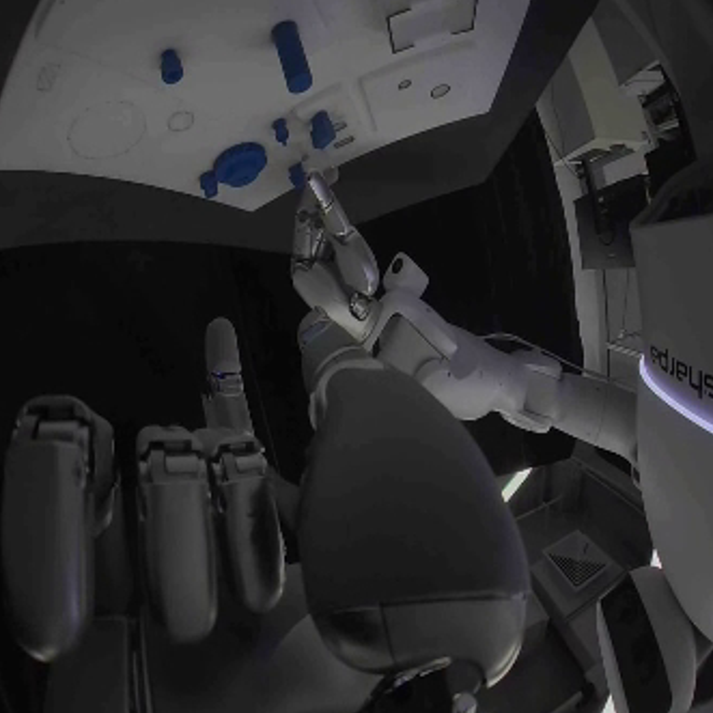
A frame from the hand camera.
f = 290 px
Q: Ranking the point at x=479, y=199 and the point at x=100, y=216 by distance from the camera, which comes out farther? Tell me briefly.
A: The point at x=479, y=199, I'd say.
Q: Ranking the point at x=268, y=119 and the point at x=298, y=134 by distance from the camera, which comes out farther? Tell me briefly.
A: The point at x=298, y=134, I'd say.
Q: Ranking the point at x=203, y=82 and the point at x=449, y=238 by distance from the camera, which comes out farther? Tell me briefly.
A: The point at x=449, y=238, I'd say.
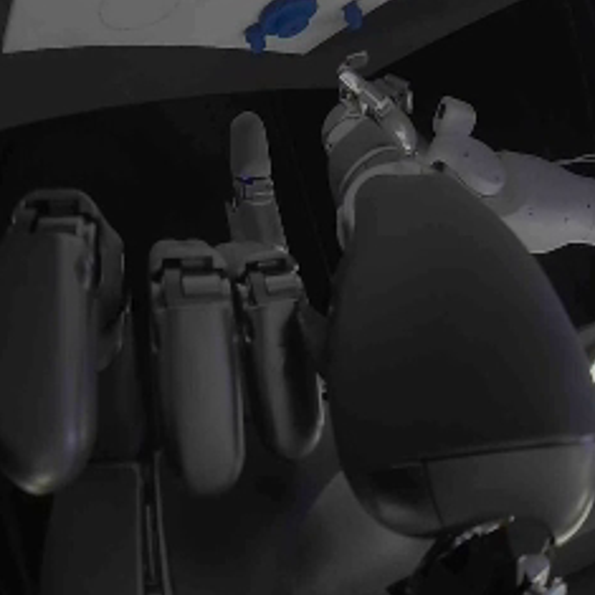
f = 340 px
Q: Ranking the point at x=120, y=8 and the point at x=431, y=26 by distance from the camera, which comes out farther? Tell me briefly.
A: The point at x=431, y=26, I'd say.
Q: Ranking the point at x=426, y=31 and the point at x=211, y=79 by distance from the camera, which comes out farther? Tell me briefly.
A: The point at x=426, y=31, I'd say.
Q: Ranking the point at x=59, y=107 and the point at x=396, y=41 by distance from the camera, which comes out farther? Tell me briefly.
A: The point at x=396, y=41, I'd say.
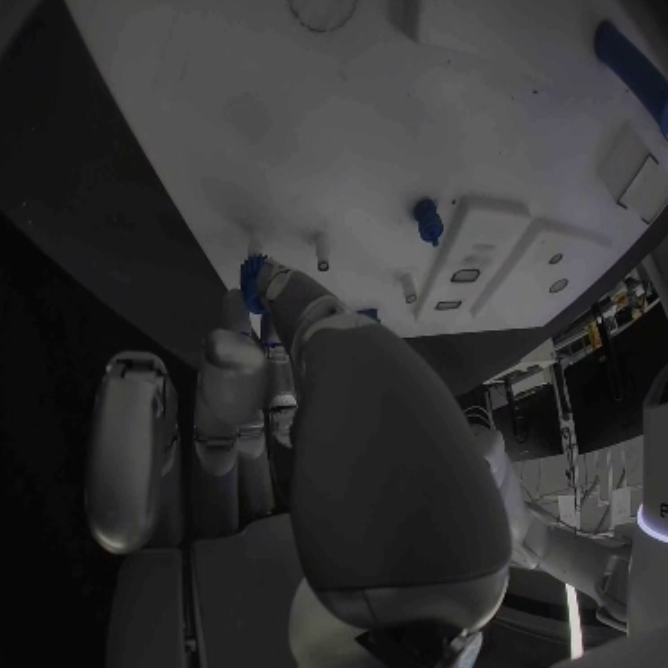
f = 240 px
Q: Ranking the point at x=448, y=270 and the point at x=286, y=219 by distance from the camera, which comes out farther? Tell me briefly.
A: The point at x=448, y=270, I'd say.
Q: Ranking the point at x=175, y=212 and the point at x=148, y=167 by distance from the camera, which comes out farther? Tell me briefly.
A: The point at x=175, y=212, I'd say.
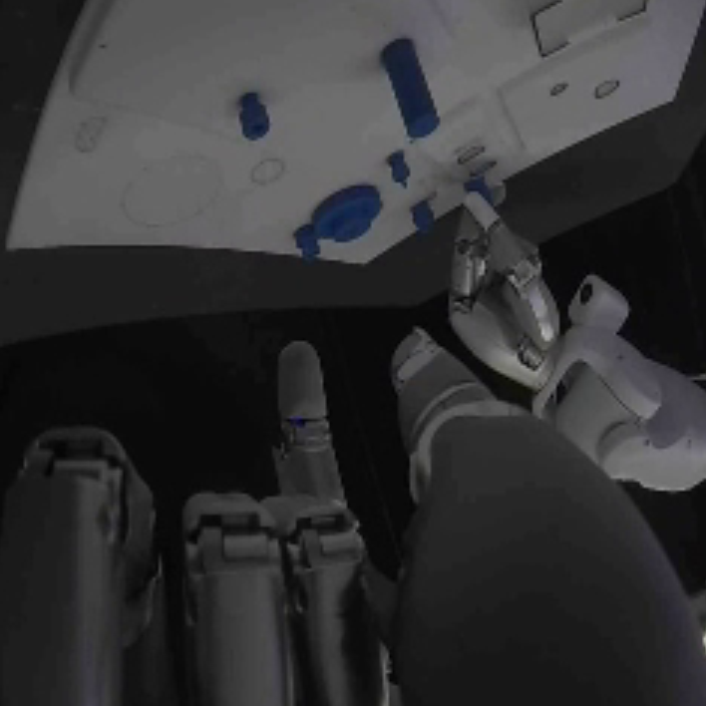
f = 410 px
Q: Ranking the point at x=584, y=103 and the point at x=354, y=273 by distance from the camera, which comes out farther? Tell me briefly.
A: The point at x=354, y=273, I'd say.
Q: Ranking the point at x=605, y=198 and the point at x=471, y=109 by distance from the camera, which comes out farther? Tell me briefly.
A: The point at x=605, y=198, I'd say.
